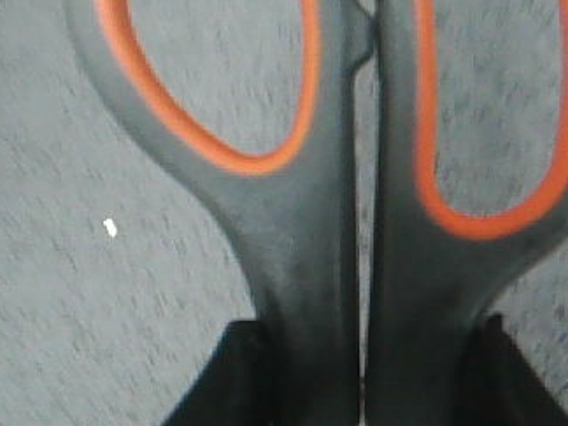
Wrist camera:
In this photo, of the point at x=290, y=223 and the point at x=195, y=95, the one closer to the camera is the point at x=290, y=223.
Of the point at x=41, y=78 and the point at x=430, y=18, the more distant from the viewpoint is the point at x=41, y=78.
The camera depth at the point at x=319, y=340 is 0.113 m.
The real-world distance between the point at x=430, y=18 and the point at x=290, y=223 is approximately 0.033 m.
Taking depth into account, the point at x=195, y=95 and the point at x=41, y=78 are 0.086 m apart.
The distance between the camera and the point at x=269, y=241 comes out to 0.114 m.
